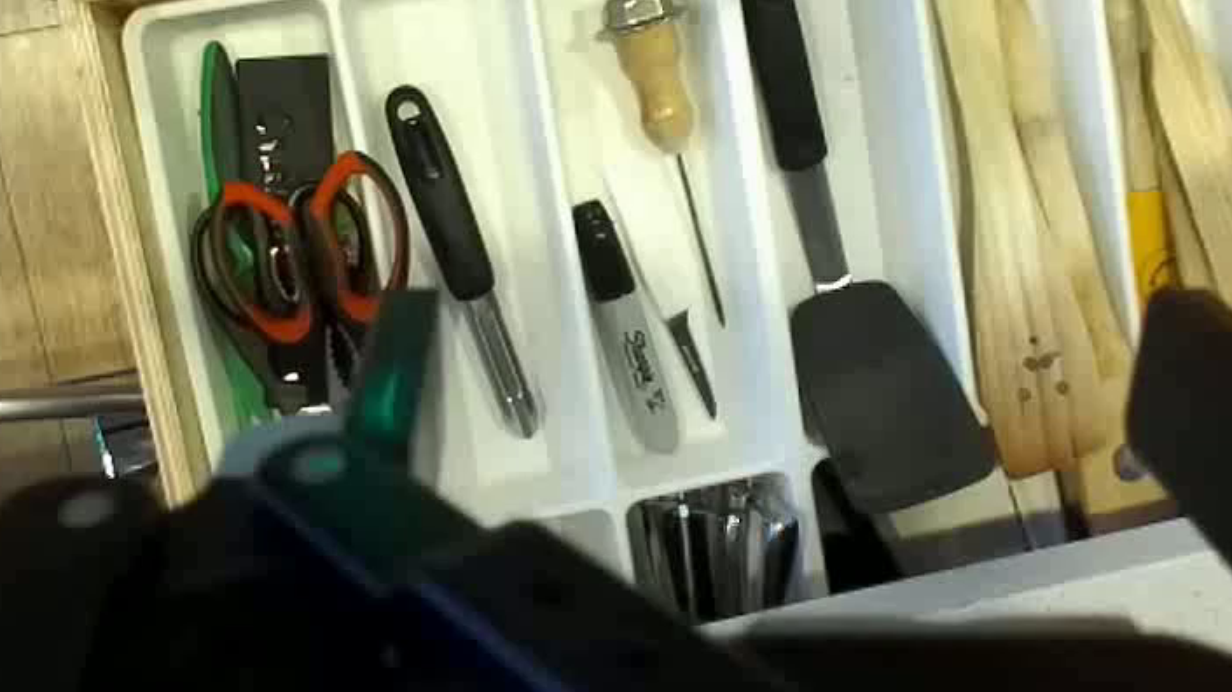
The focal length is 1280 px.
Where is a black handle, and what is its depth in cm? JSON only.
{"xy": [413, 121], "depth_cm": 63.6}
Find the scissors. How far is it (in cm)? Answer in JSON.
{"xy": [296, 299], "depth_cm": 60.8}
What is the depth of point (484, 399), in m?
0.656
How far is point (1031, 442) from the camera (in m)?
0.633
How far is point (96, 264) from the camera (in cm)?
137.3
